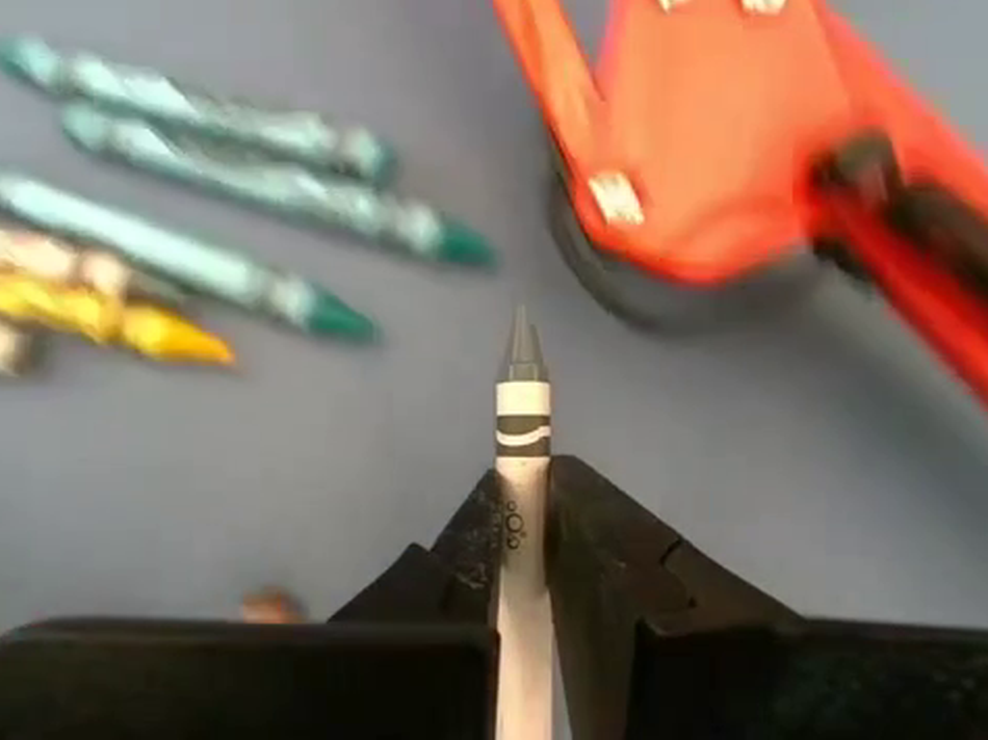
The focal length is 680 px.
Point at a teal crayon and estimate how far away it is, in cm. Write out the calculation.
Pixel: (340, 202)
Endpoints: (63, 118), (494, 252)
Apparent size = √((494 − 63)² + (252 − 118)²) = 451 px
True size ≈ 9.4 cm
Distance from the camera = focal length × true size ÷ apparent size = 680 × 9.4 ÷ 451 = 14.2 cm
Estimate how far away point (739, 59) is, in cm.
10.5
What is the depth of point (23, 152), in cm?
14.0
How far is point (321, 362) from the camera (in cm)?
13.0
